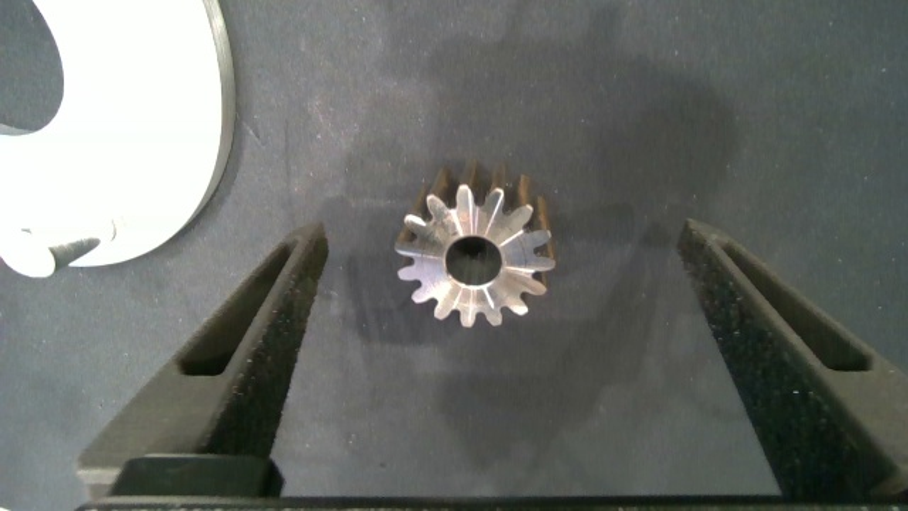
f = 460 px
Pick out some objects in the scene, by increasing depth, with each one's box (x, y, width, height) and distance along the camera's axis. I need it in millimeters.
1. metal gear: [394, 163, 161, 165]; 127 mm
2. white ring-shaped part: [0, 0, 236, 267]; 134 mm

